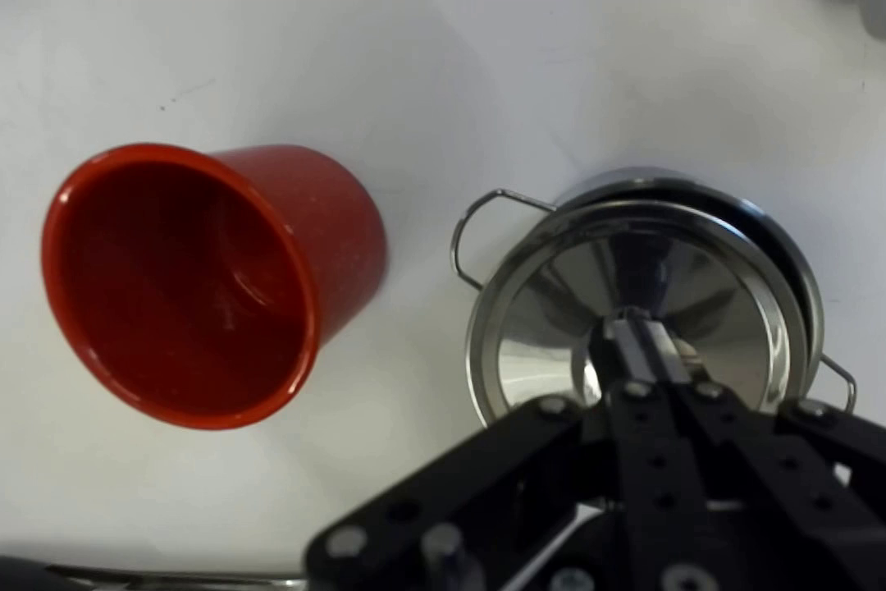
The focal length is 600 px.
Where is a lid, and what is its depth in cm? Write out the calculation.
Pixel: (634, 253)
Edge pixels: (473, 311), (793, 295)
Apparent size = √((793 − 473)² + (311 − 295)²) = 320 px
Real size ≈ 9.3 cm
Distance = focal length × real size ÷ apparent size = 600 × 9.3 ÷ 320 = 17.4 cm
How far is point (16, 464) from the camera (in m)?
0.329
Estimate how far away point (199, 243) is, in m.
0.253
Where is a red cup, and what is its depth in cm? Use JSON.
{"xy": [215, 253], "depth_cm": 26.1}
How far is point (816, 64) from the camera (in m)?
0.210
